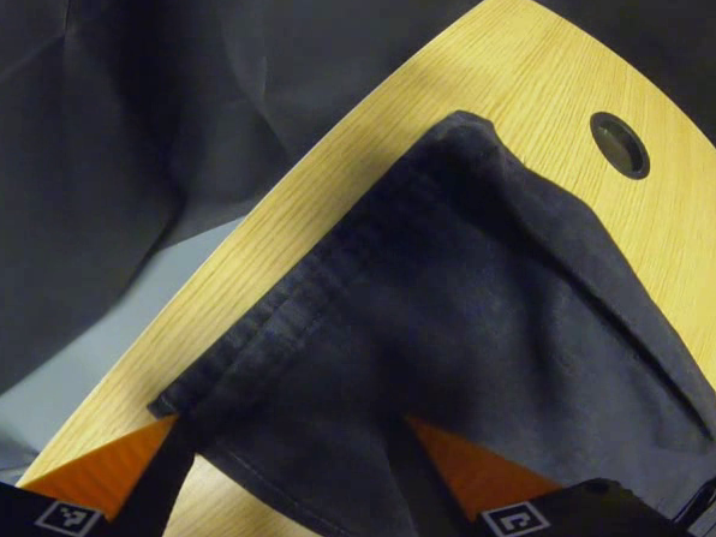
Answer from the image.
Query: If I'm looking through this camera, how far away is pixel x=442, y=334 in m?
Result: 0.184
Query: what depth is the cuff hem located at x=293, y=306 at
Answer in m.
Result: 0.172
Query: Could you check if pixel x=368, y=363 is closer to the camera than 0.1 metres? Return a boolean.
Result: false
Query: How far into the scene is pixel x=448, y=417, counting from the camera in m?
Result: 0.175
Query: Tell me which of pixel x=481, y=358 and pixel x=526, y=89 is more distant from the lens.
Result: pixel x=526, y=89
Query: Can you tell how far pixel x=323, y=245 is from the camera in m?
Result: 0.182
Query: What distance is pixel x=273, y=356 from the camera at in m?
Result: 0.165
